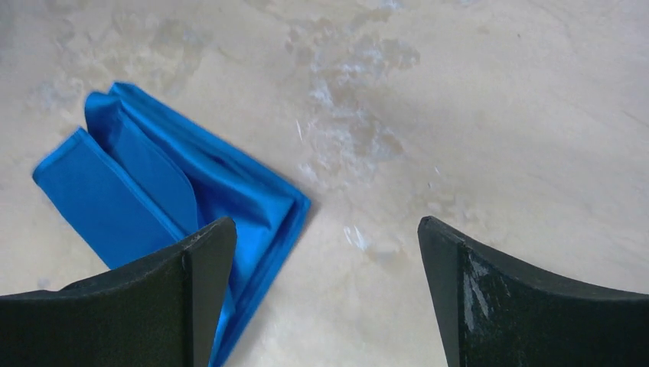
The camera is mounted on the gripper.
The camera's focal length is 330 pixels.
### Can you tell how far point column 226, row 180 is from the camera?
11.6 in

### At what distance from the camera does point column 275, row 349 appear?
10.6 in

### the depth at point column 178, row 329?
3.7 in

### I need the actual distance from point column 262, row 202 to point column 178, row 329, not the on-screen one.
7.7 in

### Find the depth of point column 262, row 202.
11.2 in

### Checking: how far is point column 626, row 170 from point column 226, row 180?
12.2 in

